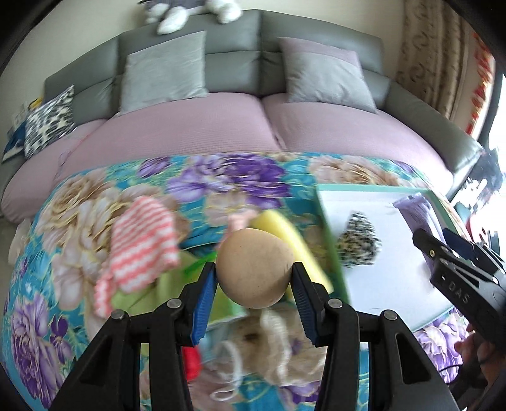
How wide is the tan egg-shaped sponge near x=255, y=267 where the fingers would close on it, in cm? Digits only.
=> 4.5
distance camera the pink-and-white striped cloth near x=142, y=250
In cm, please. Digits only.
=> 18.5
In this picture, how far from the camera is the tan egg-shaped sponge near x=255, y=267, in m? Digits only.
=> 0.109
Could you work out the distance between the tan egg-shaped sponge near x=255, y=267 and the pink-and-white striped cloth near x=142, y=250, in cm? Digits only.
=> 14.2
